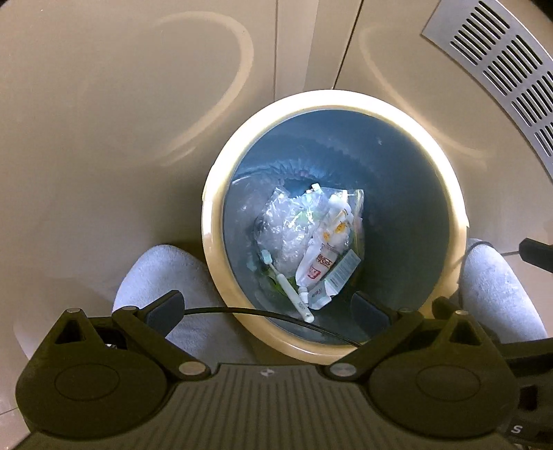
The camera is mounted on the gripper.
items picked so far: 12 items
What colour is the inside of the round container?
The inside is dark blue-grey.
How far does the spot near (342, 273) sit from the white toothbrush near (287, 287)? Tell me briefly.
Estimated: 9.3 cm.
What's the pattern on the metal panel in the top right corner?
It has rows of parallel dark slots.
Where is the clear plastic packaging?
inside the round bin
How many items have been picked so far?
12 items
Next: depth of the white toothbrush near (287, 287) minus depth of the surface at (220, 247). Answer in a sentence.
The gap is 16.3 cm.
